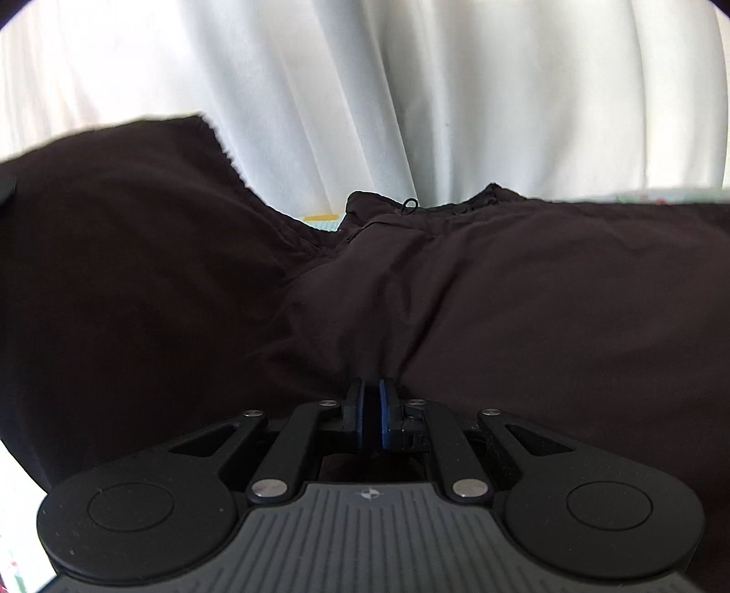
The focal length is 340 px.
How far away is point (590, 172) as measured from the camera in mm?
401

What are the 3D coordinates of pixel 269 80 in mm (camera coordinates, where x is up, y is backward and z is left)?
(338, -397, 148)

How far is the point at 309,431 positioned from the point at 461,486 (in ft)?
0.13

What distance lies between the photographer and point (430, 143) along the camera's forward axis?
45.5cm

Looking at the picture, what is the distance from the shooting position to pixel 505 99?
1.237ft

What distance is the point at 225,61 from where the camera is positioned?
37.5 cm

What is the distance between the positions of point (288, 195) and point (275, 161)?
7.1 cm

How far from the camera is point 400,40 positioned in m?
0.35

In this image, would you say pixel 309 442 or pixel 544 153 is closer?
pixel 309 442

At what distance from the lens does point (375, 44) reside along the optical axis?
1.178 ft

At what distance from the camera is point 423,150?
464 mm

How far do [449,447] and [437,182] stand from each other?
19.02 inches

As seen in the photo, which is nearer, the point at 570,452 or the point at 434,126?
the point at 570,452

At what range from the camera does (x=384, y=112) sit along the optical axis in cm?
42.9

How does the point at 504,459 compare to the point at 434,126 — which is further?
the point at 434,126

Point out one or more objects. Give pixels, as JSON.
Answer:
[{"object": "large dark brown garment", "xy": [525, 297]}]

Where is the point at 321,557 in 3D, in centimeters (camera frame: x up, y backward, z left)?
(-3.6, -4.0, 0.7)

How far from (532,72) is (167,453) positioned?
1.698 feet
